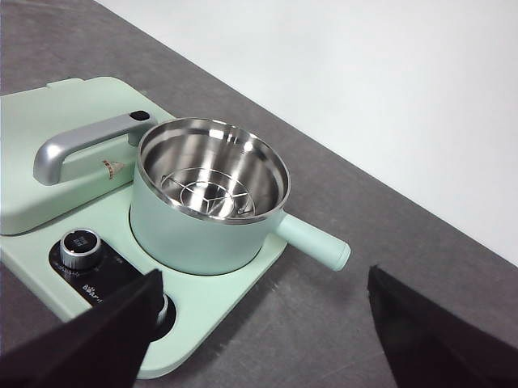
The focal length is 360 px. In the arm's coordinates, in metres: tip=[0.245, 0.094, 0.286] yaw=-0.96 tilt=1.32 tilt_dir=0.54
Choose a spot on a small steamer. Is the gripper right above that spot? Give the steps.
Small steamer: pixel (209, 202)
Going straight down, the gripper lands: below the picture
Error right in the picture ≈ -0.019 m
Error up in the picture ≈ 0.233 m
Picture right, in the arm's axes = (cos(yaw), sin(yaw)) = (cos(-0.96), sin(-0.96)) = (0.574, -0.819)
Picture up, in the arm's axes = (-sin(yaw), cos(yaw)) = (0.819, 0.574)
Move = error right · picture right + error up · picture up = -0.019 · (0.574, -0.819) + 0.233 · (0.819, 0.574) = (0.180, 0.149) m
Target = tip + move = (0.245, 0.094) + (0.180, 0.149) = (0.425, 0.243) m
Length of the move = √(0.180² + 0.149²) = 0.234 m
Lined up (within 0.02 m)? 0.234 ≥ 0.02, so no
